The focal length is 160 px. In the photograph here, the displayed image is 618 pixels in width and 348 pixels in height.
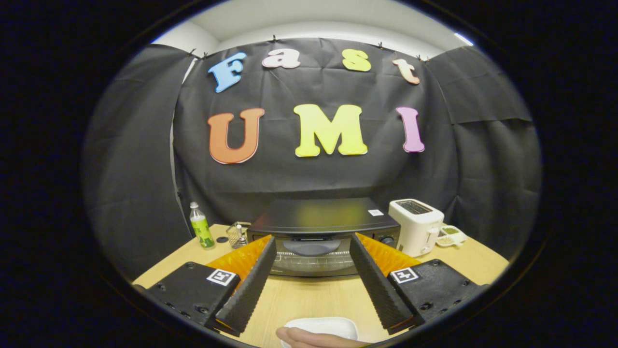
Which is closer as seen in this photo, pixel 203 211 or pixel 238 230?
pixel 238 230

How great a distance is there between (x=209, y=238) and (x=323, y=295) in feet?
1.422

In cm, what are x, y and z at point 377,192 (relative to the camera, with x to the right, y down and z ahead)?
(31.4, 6.5, 72.0)

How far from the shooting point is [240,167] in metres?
0.681

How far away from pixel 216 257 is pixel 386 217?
0.547 meters

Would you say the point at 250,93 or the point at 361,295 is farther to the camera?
the point at 250,93

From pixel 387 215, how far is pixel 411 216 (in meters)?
0.108

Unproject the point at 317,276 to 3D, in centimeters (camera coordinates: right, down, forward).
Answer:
(1.2, 28.1, 33.4)

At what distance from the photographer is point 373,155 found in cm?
71.2

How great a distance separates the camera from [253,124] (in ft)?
2.248

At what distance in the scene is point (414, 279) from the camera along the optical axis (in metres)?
0.054

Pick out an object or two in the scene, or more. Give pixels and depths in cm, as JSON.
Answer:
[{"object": "closed toaster oven", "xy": [323, 234], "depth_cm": 28.4}]

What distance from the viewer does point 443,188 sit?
2.403 ft

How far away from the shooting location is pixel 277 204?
1.505ft

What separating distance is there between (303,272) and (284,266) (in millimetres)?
52

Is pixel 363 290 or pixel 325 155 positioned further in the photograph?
pixel 325 155

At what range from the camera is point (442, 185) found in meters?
0.733

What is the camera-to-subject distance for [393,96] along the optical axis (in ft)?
2.347
